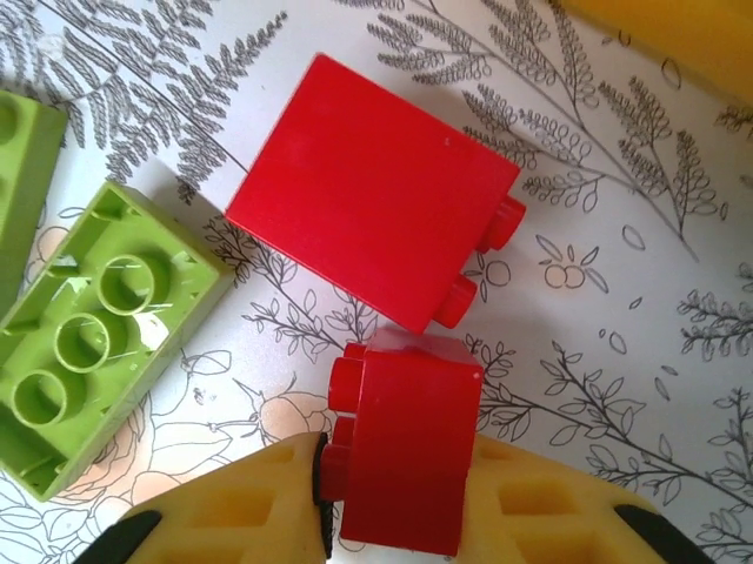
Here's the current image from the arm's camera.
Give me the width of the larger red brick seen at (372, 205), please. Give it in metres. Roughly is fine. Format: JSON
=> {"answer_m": 0.04}
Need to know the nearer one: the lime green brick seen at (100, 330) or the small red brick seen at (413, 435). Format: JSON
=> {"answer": "small red brick"}
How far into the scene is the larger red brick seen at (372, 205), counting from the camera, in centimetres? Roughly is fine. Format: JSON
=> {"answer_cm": 7}
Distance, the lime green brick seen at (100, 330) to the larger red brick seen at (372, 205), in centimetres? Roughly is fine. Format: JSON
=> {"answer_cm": 7}
